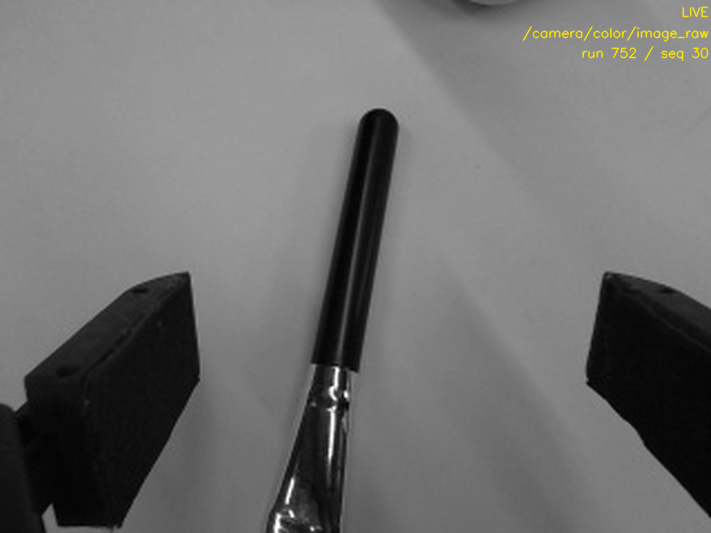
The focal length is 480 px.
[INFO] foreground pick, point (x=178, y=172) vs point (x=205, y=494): Point (x=205, y=494)
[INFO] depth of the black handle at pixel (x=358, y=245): 12.6 centimeters
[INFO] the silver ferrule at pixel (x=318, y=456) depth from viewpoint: 10.9 centimeters
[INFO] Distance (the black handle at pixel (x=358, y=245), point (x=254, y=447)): 5.6 centimeters
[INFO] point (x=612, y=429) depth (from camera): 12.8 centimeters
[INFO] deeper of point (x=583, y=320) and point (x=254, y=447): Point (x=583, y=320)
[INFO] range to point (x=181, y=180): 13.3 centimeters
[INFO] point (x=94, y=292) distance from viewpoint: 12.1 centimeters
